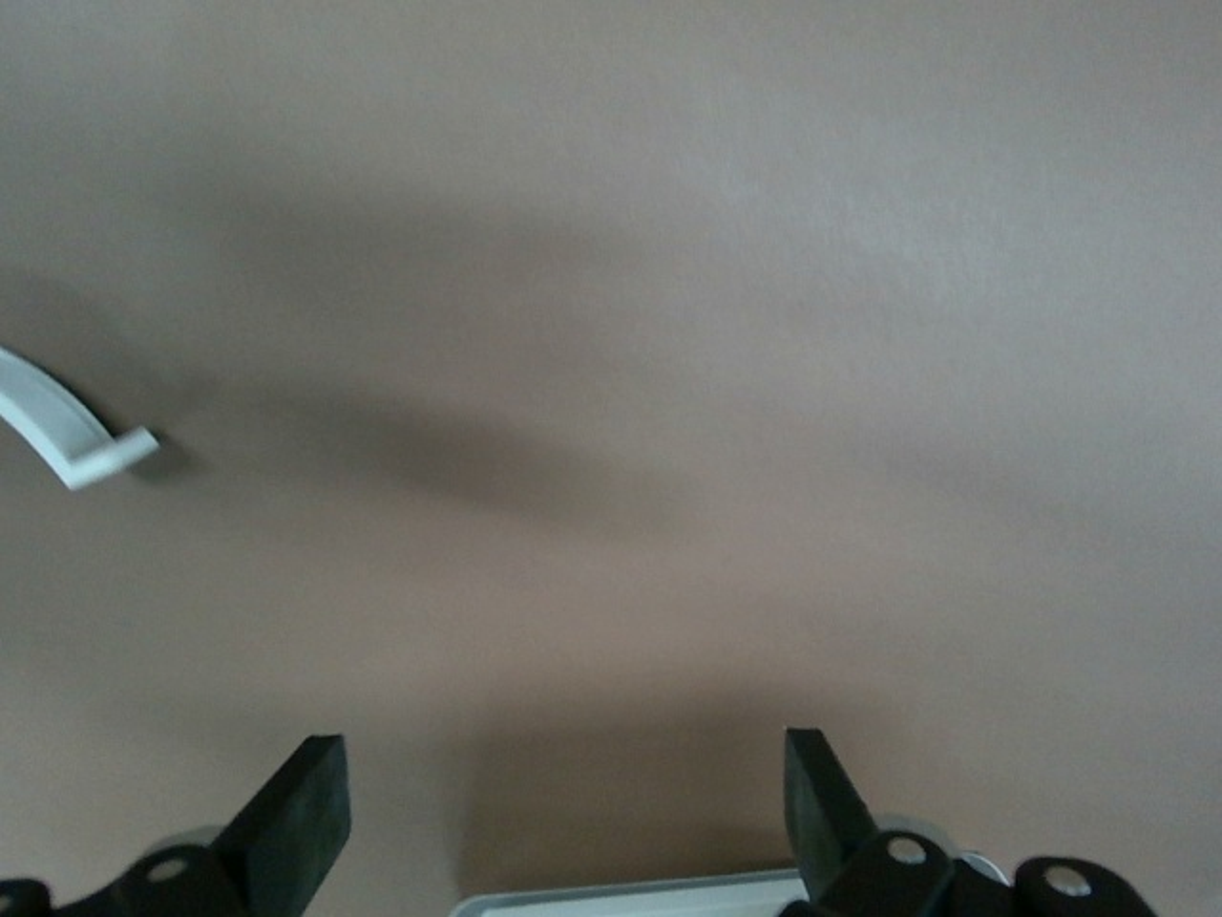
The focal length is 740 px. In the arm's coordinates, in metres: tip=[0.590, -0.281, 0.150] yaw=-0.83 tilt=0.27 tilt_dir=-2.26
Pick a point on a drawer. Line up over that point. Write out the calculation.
Drawer: at (77, 428)
Where the gripper would land: (577, 484)
Gap right in the image ≈ -0.191 m
Gap up in the image ≈ 0.034 m
Image right, in the arm's axes = (cos(yaw), sin(yaw)) = (cos(-0.83), sin(-0.83)) = (0.675, -0.738)
Image up, in the arm's axes = (-sin(yaw), cos(yaw)) = (0.738, 0.675)
Move = gap right * image right + gap up * image up = -0.191 * (0.675, -0.738) + 0.034 * (0.738, 0.675) = (-0.104, 0.164) m
Goal = tip + move = (0.590, -0.281) + (-0.104, 0.164) = (0.486, -0.117) m
Length of the move = sqrt((-0.104)^2 + 0.164^2) = 0.194 m
Lined up before moving (within 0.02 m)? 0.194 >= 0.02, so no
